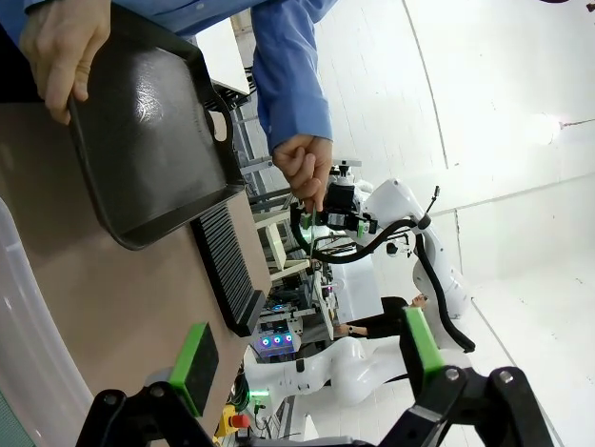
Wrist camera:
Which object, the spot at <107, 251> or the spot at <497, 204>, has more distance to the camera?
spot at <497, 204>
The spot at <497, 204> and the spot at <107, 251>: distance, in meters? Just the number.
4.91
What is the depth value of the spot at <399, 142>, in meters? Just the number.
4.18
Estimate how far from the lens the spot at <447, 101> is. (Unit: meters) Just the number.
3.94
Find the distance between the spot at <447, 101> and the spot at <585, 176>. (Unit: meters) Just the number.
2.59
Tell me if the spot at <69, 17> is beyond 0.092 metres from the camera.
Yes
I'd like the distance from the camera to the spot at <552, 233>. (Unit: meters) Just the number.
4.25
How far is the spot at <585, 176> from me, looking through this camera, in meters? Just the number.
3.89
